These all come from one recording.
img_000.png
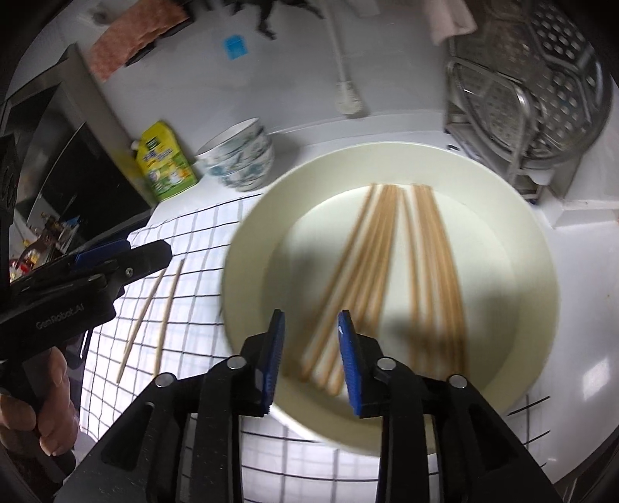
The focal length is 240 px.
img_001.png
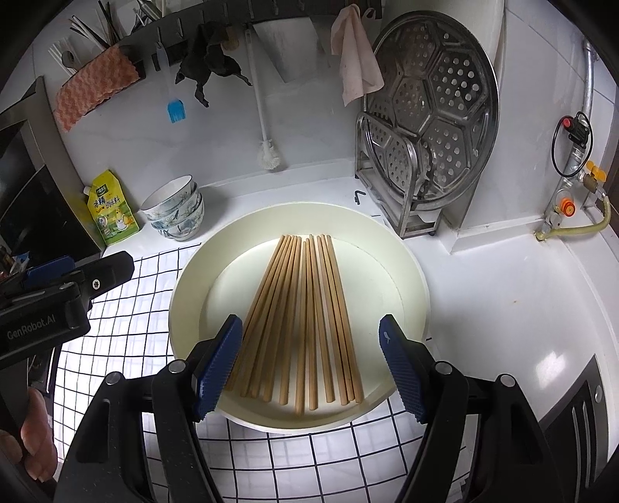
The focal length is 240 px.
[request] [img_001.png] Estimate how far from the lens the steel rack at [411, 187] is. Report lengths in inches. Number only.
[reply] 12
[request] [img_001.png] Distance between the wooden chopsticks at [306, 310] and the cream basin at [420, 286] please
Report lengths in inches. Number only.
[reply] 5
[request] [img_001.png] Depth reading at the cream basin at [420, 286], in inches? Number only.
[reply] 9
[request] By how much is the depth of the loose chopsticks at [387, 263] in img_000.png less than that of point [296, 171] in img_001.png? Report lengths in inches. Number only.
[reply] 10
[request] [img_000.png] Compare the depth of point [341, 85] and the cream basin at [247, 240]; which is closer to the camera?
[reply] cream basin at [247, 240]
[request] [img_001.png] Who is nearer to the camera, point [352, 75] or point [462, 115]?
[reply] point [462, 115]
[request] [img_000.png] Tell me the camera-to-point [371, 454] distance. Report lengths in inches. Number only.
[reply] 4
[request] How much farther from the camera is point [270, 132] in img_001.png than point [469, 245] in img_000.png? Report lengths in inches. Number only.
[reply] 8
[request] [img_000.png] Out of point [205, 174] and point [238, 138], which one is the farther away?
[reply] point [205, 174]
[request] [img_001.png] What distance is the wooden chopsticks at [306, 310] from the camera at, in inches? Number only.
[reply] 11
